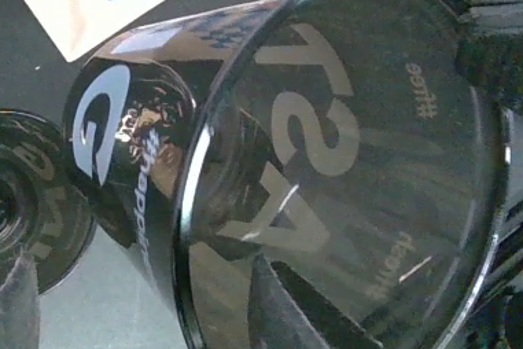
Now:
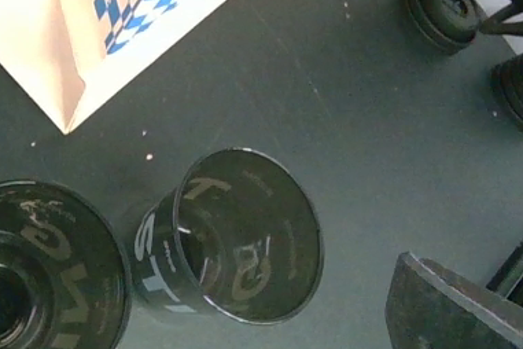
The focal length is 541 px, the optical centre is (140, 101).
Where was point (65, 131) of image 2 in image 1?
[68, 58]
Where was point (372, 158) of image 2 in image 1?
hidden
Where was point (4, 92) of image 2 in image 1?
[15, 15]
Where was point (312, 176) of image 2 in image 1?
hidden
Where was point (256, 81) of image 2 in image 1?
hidden
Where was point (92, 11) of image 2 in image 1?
out of view
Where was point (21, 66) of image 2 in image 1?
out of view
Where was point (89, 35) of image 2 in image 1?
out of view
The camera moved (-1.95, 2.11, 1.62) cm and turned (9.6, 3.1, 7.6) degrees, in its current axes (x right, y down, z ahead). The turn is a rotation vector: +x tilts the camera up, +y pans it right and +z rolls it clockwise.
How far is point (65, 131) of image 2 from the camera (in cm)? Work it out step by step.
In image 1: (68, 58)
Lens distortion: small
Without the rotation = (68, 58) rotated by (-9.6, -3.1, -7.6) degrees = (39, 161)
Parallax in y = 161 - 131 = 30 px
Pixels from centre = 161 - 101 = 60 px
Depth = (focal length * move down - pixels from centre * move ahead) / parallax = (541 * 2.11 - 60 * 1.62) / 30 = (1141.51 - 97.2) / 30 = 1044.31 / 30 = 34.8 cm
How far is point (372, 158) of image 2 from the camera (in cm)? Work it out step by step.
In image 1: hidden, so can't triangulate
Depth by eye ≈ 45.5 cm
